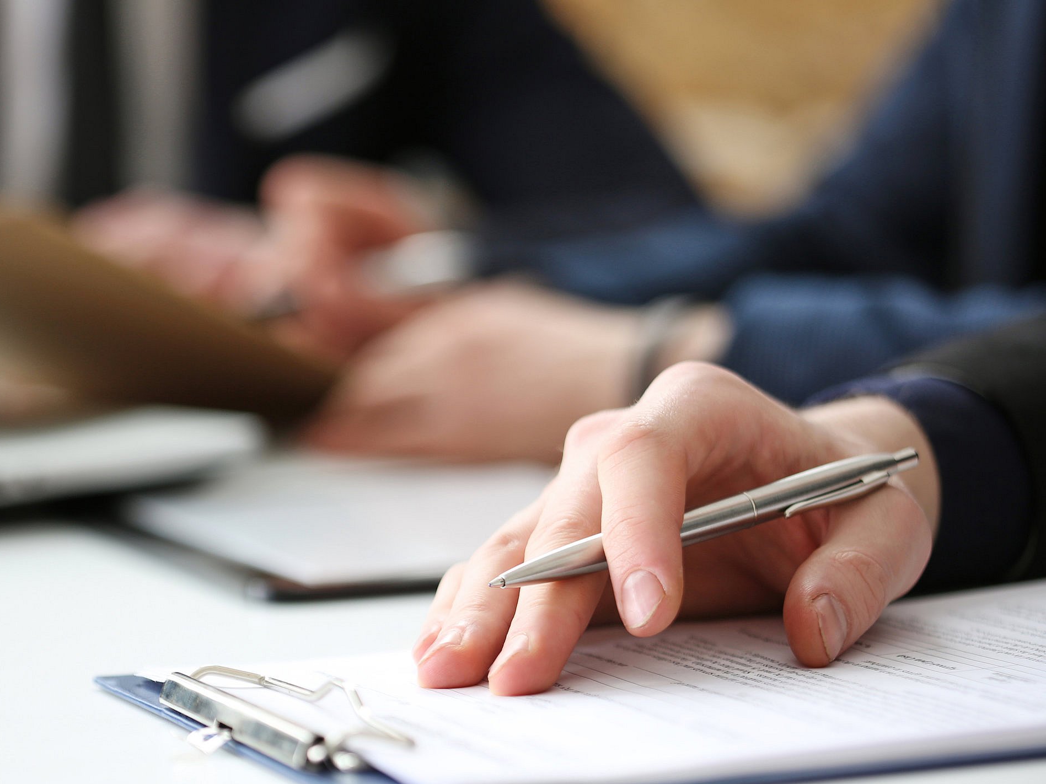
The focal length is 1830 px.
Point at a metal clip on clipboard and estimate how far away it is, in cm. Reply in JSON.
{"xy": [266, 723], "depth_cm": 46.2}
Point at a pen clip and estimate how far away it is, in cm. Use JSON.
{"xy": [840, 493], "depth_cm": 54.1}
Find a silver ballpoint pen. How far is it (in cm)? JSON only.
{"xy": [731, 515], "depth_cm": 51.7}
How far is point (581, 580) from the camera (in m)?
0.516
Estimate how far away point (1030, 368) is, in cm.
63.5
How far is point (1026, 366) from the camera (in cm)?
63.5
